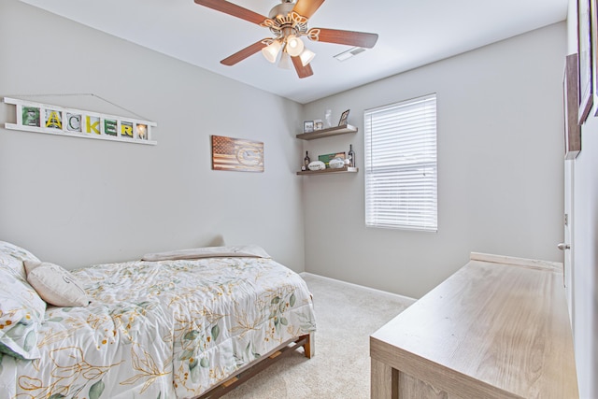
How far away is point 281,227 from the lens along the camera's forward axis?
3.88 metres

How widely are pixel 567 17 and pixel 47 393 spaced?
3903 mm

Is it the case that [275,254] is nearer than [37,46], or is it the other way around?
[37,46]

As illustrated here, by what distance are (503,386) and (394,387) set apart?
302mm

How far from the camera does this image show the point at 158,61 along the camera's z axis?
106 inches

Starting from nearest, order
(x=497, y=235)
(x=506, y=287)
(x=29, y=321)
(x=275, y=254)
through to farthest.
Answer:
1. (x=29, y=321)
2. (x=506, y=287)
3. (x=497, y=235)
4. (x=275, y=254)

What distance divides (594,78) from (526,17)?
240 centimetres

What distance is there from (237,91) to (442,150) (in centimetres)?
249

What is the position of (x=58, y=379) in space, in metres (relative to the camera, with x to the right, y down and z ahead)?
(-0.98, 0.73, 1.09)

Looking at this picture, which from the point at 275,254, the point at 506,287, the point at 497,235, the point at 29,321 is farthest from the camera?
the point at 275,254

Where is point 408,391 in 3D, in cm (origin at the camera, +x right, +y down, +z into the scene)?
(35, 61, 85)

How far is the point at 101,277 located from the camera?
1.94 m

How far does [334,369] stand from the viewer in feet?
6.45

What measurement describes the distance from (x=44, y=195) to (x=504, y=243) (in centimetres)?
392

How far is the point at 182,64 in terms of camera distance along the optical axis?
9.42 feet

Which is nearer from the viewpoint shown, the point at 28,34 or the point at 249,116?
the point at 28,34

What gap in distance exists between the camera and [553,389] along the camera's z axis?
0.69 metres

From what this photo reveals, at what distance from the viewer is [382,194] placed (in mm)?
3324

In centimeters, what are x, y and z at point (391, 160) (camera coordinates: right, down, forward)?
(111, -47, 323)

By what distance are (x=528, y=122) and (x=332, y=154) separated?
2138 mm

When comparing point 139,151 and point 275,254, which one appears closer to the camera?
point 139,151

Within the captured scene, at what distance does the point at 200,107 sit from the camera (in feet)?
9.91

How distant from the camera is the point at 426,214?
2.96 m
